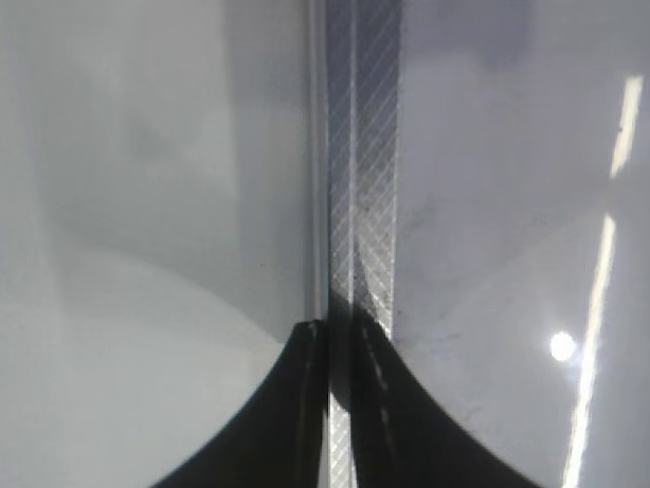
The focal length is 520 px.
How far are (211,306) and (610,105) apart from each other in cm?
10.0

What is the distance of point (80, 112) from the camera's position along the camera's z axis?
3.77 inches

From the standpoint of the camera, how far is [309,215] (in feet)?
0.374

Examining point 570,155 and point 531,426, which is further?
point 531,426

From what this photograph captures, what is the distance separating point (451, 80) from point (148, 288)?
0.253 ft

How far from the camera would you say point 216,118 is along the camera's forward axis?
10.2 centimetres

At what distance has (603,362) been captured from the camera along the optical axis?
0.145m

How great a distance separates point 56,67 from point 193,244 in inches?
1.62

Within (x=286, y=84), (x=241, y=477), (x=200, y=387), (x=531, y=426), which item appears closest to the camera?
(x=241, y=477)

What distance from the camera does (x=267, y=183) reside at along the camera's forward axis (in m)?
0.109

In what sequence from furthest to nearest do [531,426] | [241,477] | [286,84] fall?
[531,426] > [286,84] > [241,477]

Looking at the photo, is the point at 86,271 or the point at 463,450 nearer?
the point at 463,450

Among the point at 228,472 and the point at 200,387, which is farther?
the point at 200,387

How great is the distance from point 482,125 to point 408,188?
2.1 cm

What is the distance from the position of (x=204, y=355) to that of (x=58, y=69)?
0.216 ft

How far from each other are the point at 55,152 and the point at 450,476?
3.37 inches

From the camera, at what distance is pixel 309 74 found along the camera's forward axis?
10.3cm

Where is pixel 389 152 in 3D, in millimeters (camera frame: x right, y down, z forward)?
(14, -19, 110)

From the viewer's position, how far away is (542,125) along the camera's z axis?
11.5cm

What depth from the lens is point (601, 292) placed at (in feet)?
0.446

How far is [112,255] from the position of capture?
4.20 inches

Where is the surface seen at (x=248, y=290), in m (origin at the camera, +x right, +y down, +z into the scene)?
(-0.017, 0.010, 0.117)

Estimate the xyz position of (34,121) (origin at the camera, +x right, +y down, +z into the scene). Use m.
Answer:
(-0.052, -0.022, 0.094)
